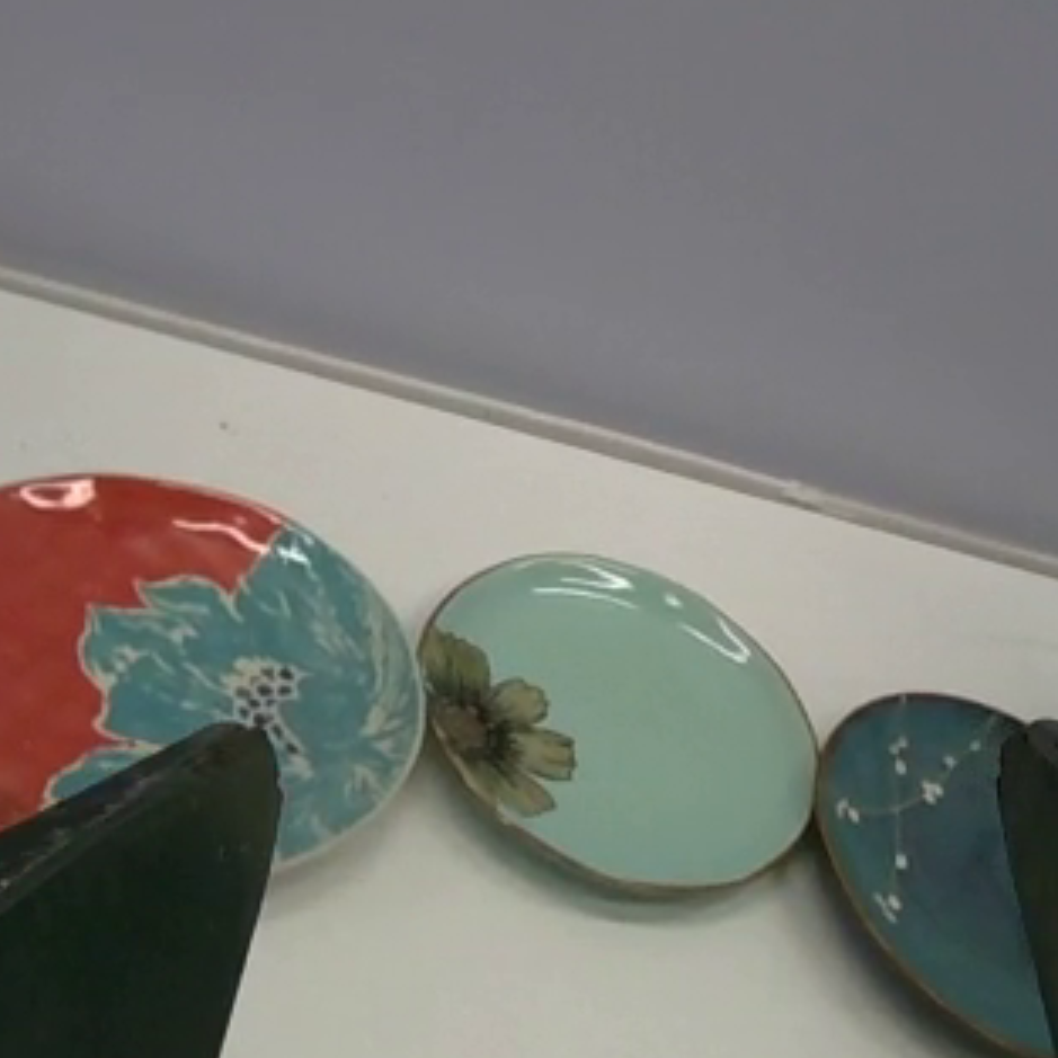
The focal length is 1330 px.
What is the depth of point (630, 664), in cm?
64.6
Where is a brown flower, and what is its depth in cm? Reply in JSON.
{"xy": [488, 725], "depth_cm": 58.0}
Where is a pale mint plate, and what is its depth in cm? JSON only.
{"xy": [606, 714], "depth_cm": 61.6}
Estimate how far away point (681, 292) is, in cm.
75.3
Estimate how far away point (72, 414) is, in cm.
62.2
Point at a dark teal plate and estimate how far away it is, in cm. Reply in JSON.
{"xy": [907, 816], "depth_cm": 65.0}
